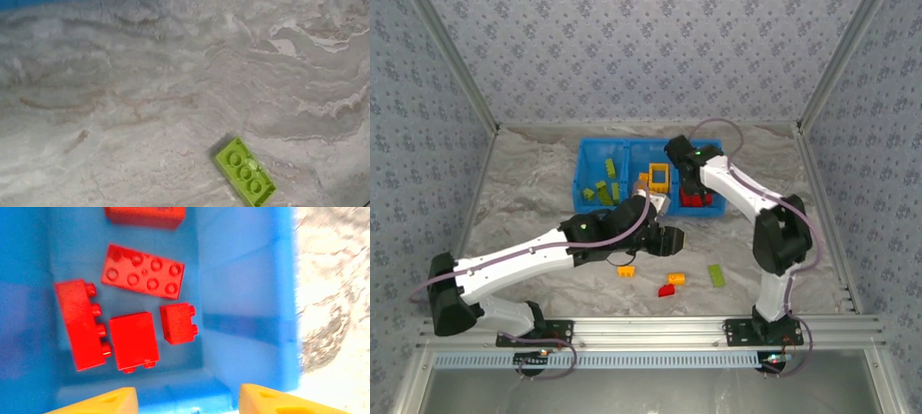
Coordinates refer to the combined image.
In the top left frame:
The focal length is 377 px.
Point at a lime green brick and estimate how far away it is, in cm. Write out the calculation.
Pixel: (244, 172)
Endpoints: (224, 146), (265, 200)
Size in pixels = √((265 - 224)² + (200 - 146)²) = 68 px
Actual size ≈ 6.3 cm
Distance = focal length × actual size / size in pixels = 377 × 6.3 / 68 = 34.9 cm
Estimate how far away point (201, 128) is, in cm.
34.1
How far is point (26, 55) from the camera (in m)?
0.28
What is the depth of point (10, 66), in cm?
27.2
